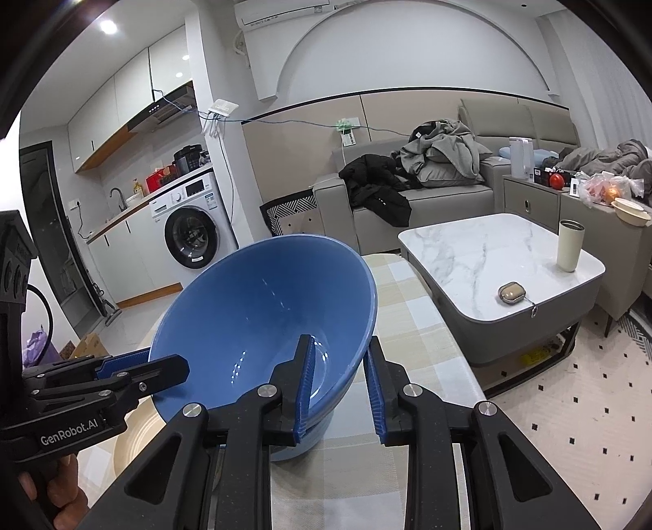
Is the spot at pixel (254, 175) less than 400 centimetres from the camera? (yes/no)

Yes

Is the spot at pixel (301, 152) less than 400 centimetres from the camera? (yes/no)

Yes

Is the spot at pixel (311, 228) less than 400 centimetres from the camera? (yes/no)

Yes

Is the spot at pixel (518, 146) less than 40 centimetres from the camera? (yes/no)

No

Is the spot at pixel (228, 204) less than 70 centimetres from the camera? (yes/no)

No

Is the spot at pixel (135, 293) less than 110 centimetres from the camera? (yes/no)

No

